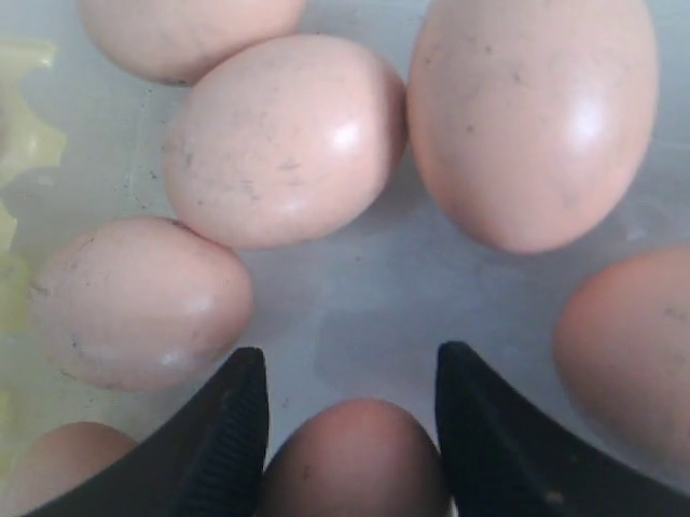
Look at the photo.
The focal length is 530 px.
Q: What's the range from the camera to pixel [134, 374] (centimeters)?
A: The estimated depth of pixel [134, 374] from the camera is 11.5 centimeters.
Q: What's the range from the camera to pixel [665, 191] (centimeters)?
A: The estimated depth of pixel [665, 191] from the camera is 12.1 centimeters.
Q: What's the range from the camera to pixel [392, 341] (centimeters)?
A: The estimated depth of pixel [392, 341] from the camera is 14.3 centimeters.
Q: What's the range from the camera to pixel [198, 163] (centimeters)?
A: The estimated depth of pixel [198, 163] from the camera is 10.8 centimeters.
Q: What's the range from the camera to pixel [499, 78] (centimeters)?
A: The estimated depth of pixel [499, 78] from the camera is 8.8 centimeters.
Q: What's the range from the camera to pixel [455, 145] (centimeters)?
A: The estimated depth of pixel [455, 145] from the camera is 9.3 centimeters.
